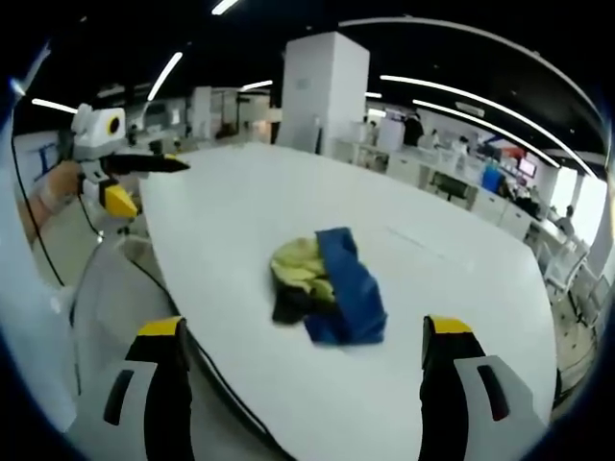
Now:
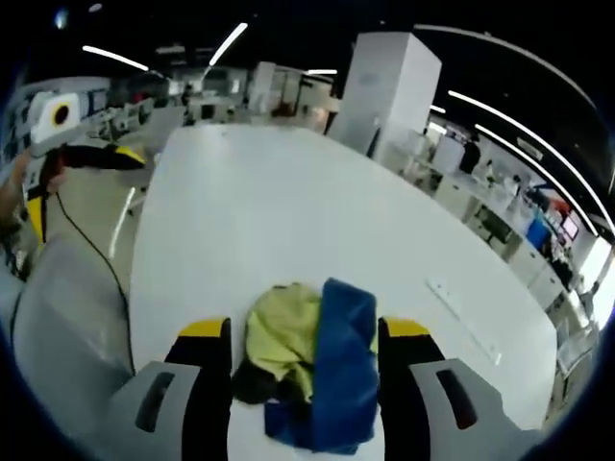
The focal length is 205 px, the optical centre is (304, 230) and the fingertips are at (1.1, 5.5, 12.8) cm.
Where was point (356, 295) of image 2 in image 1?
[336, 230]
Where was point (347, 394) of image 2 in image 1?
[355, 285]
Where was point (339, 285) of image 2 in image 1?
[323, 231]
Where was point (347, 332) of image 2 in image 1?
[340, 249]
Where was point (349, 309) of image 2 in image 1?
[336, 236]
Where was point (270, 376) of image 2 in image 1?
[302, 291]
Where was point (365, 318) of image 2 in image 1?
[348, 241]
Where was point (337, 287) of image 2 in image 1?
[323, 231]
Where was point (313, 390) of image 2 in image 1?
[333, 287]
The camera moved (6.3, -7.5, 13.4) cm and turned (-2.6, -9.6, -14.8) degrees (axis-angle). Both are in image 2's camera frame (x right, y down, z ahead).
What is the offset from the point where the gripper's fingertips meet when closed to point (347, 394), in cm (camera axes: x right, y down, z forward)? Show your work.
Match in image 1: (355, 285)
Lens distortion: too large to triangulate
Estimated depth: about 16.0 cm
Right of the camera: about 4.5 cm
Down from the camera: about 17.2 cm
Offset = (right, down, depth) - fingertips = (4.5, 17.2, 16.0) - (1.1, 5.5, 12.8) = (3.4, 11.7, 3.2) cm
If I closed now, would that point be between the fingertips? no
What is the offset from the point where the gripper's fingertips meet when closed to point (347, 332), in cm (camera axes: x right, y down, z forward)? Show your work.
Match in image 1: (340, 249)
Lens distortion: too large to triangulate
Estimated depth: about 20.2 cm
Right of the camera: about 4.8 cm
Down from the camera: about 11.2 cm
Offset = (right, down, depth) - fingertips = (4.8, 11.2, 20.2) - (1.1, 5.5, 12.8) = (3.7, 5.7, 7.4) cm
If I closed now, would that point be between the fingertips? no
